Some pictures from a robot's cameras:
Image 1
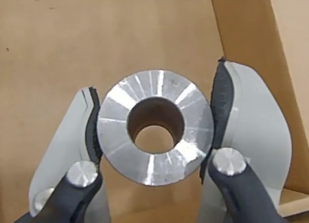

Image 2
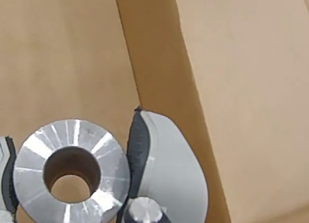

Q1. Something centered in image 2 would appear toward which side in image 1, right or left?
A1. right

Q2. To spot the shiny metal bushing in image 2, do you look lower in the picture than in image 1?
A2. yes

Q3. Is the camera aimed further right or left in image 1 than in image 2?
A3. left

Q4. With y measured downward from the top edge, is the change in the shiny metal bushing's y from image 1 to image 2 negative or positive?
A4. positive

